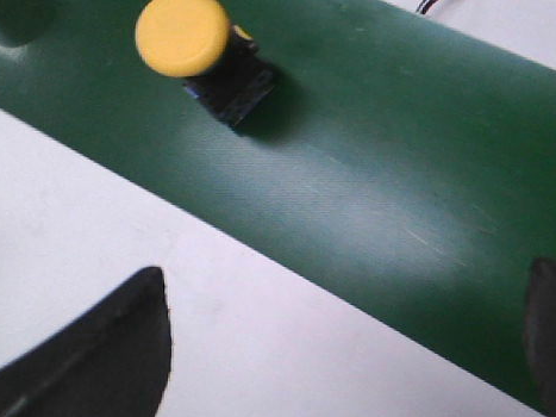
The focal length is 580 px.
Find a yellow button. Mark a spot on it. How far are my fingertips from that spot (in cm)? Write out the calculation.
Where the fingertips would meet: at (360, 309), depth ≈ 11.7 cm
Yellow button: at (183, 25), depth ≈ 22.6 cm
Ahead = object depth - fingertip depth = 22.6 - 11.7 = 10.9 cm
Right of the fingertips ≈ -6.5 cm
Down from the fingertips ≈ -7.9 cm
Distance = √(ahead² + right² + down²) = √(10.9² + (-6.5)² + (-7.9)²) = 14.9 cm
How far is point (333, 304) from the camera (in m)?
0.34
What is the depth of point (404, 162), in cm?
28.5
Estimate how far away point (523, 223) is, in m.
0.27
